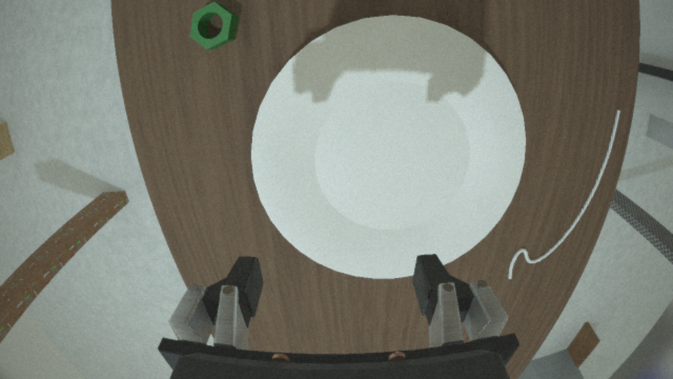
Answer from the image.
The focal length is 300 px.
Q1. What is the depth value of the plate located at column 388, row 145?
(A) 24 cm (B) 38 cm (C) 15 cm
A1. (A) 24 cm

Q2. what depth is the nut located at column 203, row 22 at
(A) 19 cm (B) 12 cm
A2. (A) 19 cm

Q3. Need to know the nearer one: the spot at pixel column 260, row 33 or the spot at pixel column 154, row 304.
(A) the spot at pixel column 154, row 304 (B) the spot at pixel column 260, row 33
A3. (B) the spot at pixel column 260, row 33

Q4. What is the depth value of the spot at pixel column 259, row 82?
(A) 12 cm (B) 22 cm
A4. (B) 22 cm

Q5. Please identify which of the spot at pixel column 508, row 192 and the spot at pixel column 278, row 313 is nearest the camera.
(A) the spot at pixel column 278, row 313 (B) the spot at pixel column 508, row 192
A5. (B) the spot at pixel column 508, row 192

